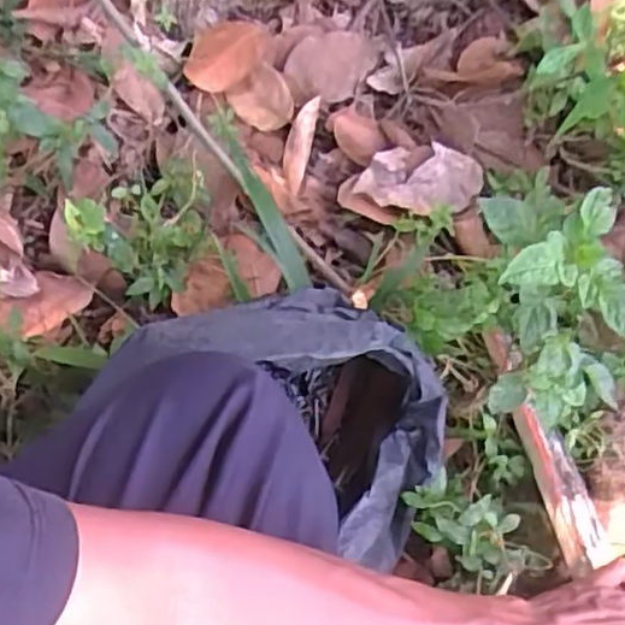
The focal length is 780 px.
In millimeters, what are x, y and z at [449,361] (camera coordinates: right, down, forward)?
(114, 43, 633)

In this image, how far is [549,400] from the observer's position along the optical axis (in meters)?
0.480

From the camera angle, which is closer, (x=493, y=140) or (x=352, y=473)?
(x=352, y=473)

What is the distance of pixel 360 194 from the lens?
28.05 inches

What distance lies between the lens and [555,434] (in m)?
0.598

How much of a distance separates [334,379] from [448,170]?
0.232 metres

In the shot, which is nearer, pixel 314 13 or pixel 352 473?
pixel 352 473

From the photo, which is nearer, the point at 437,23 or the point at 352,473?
the point at 352,473

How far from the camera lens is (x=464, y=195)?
72.6cm

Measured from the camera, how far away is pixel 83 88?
0.749 metres

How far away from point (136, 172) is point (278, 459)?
42.0 centimetres

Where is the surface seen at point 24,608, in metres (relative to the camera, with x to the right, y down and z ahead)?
(-0.096, 0.100, 0.257)

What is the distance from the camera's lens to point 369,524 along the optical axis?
0.519 m

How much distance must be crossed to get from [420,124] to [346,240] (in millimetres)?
179

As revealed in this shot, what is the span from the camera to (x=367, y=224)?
710mm

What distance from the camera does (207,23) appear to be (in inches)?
32.53

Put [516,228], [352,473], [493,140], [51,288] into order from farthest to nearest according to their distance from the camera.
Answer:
1. [493,140]
2. [51,288]
3. [352,473]
4. [516,228]

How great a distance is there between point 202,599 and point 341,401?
33.1cm

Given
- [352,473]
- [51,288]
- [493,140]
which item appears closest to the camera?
[352,473]

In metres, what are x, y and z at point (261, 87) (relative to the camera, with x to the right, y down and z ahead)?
(-0.043, -0.200, 0.772)

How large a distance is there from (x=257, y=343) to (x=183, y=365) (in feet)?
0.246

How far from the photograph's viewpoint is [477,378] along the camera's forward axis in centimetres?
64.8

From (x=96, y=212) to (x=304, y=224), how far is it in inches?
7.48
